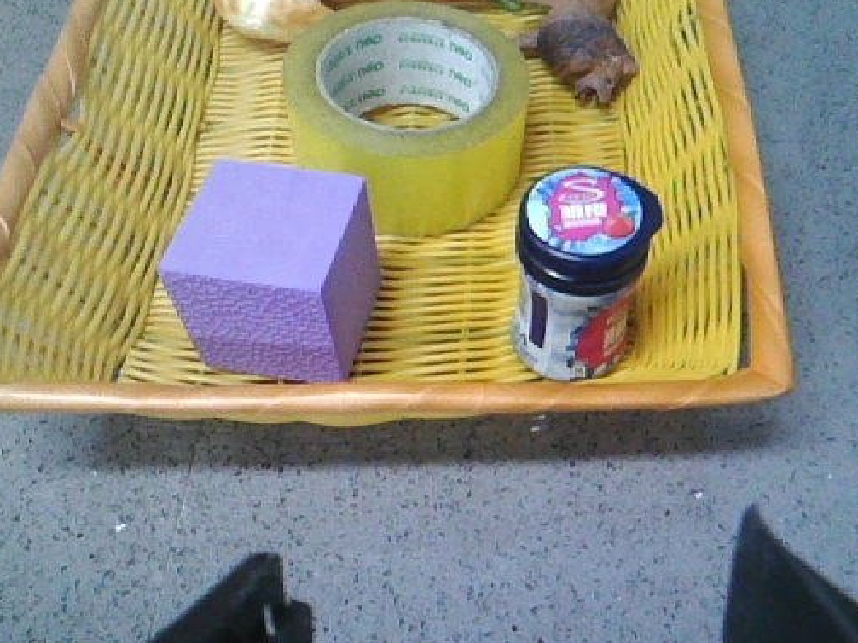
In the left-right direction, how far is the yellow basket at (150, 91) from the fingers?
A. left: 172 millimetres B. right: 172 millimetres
A
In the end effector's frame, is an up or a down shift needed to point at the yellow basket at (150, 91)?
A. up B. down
A
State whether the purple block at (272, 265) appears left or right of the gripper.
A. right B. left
B
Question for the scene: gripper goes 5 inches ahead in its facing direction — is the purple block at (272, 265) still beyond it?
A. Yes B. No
A
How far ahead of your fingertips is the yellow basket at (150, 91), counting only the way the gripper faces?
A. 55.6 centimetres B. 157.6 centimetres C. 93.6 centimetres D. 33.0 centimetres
D
